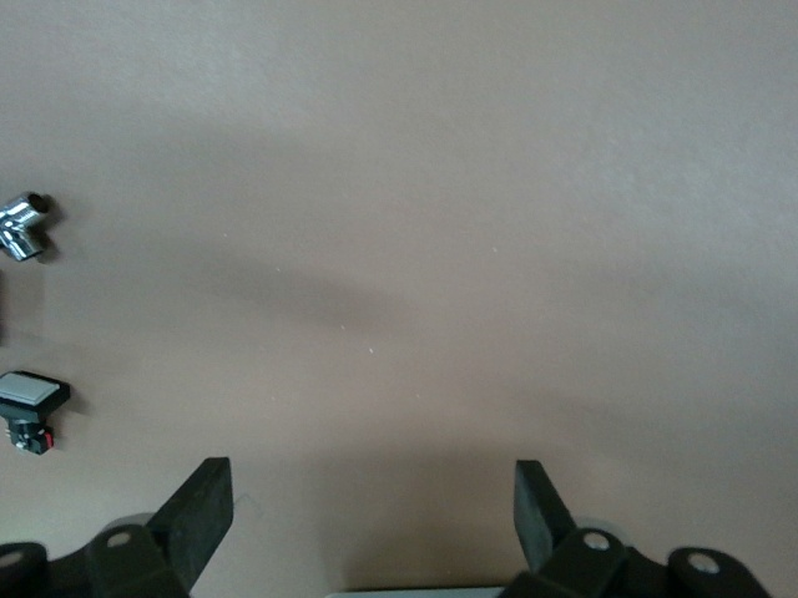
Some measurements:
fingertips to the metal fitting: 31.2 cm
